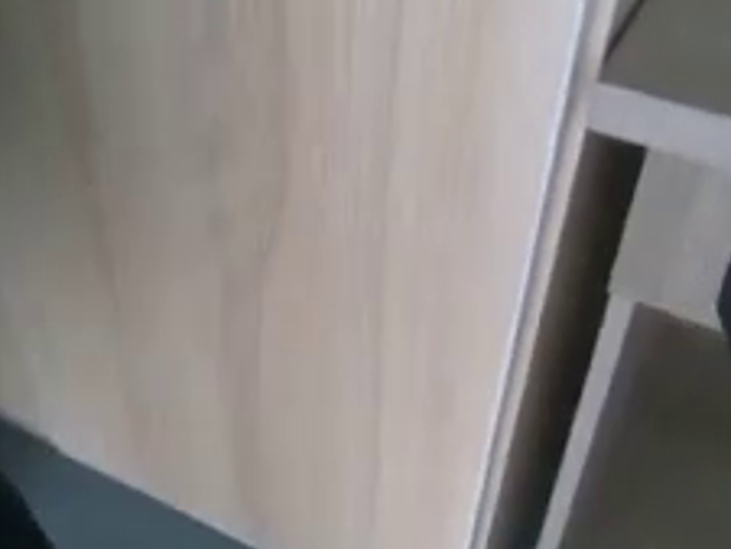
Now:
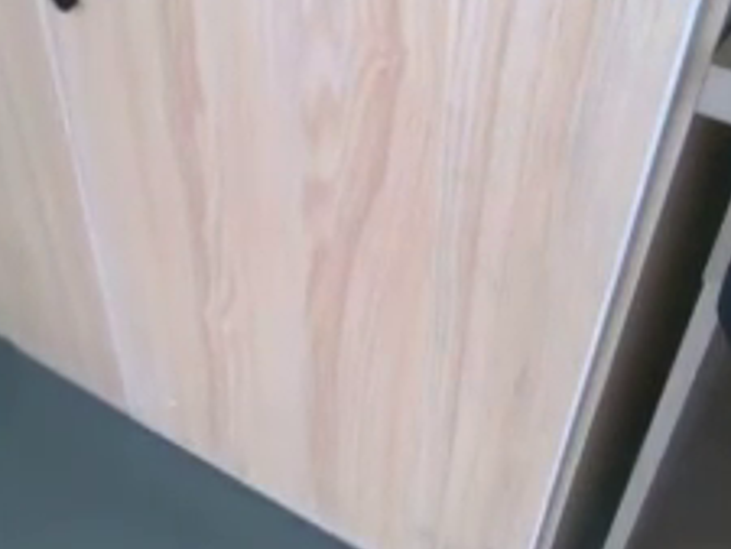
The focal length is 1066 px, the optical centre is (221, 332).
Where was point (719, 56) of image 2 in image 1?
[605, 74]
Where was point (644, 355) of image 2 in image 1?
[559, 366]
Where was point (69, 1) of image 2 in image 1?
out of view
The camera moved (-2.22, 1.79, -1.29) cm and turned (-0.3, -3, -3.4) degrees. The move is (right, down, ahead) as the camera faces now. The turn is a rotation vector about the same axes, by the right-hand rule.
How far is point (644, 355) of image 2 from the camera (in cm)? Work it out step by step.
Match in image 1: (559, 366)
Lens distortion: small
With the camera's turn undone = (559, 366) rotated by (0.3, 3, 3.4) degrees = (619, 383)
Shift in y = 383 - 355 = 28 px
Pixels from centre = 383 - 332 = 51 px
Depth = (focal length * move down - pixels from centre * move ahead) / shift = (1066 * 1.79 - 51 * (-1.29)) / 28 = (1908.14 - (-65.79)) / 28 = 1973.93 / 28 = 70.5 cm
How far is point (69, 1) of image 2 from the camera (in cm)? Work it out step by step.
Match in image 1: out of view, so can't triangulate
Depth: about 68.0 cm
